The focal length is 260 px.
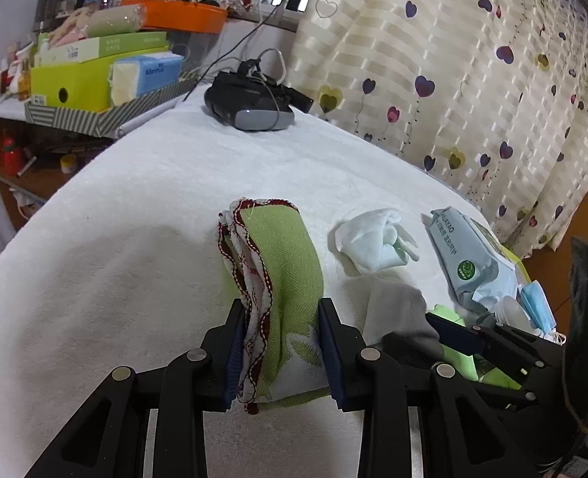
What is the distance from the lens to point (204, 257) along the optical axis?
0.586 ft

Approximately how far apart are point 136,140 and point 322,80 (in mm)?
486

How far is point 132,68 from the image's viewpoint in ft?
0.844

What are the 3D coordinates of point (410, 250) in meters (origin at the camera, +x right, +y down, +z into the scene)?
(0.102, 0.010, 0.205)

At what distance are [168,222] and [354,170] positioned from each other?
29.4 centimetres

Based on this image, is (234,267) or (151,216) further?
(151,216)

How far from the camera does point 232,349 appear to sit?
83mm

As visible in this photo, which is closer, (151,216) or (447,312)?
(151,216)

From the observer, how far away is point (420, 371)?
0.232ft

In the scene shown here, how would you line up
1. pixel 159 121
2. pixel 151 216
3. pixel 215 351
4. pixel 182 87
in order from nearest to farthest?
pixel 215 351 < pixel 151 216 < pixel 159 121 < pixel 182 87

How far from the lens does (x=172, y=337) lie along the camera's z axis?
0.130m

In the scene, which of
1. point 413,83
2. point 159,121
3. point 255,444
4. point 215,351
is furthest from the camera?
point 413,83

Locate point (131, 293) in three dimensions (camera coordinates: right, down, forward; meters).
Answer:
(-0.103, 0.035, 0.137)

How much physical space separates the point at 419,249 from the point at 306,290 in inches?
9.44

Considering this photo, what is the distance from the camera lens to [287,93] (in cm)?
38.5

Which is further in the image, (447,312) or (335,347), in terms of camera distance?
(447,312)

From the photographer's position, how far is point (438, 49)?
0.483 m

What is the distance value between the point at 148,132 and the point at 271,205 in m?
0.244

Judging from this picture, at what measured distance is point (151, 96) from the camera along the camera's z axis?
1.049 ft

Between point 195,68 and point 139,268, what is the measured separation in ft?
2.228

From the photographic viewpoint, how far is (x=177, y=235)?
0.182 m

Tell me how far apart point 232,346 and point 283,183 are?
0.225 meters

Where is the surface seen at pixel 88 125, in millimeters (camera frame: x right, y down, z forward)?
(-272, -153, 233)
